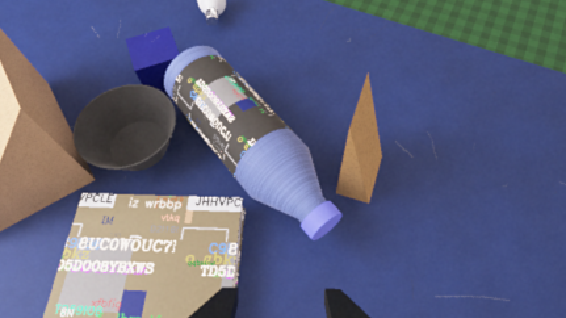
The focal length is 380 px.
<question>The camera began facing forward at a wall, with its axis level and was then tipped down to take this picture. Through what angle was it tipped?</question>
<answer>60°</answer>
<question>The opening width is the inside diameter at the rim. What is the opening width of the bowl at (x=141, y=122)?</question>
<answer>0.086 metres</answer>
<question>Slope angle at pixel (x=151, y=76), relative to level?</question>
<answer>90°</answer>
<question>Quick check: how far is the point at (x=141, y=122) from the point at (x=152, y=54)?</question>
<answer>0.066 metres</answer>
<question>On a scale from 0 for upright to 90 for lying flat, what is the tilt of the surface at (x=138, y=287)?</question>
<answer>90°</answer>
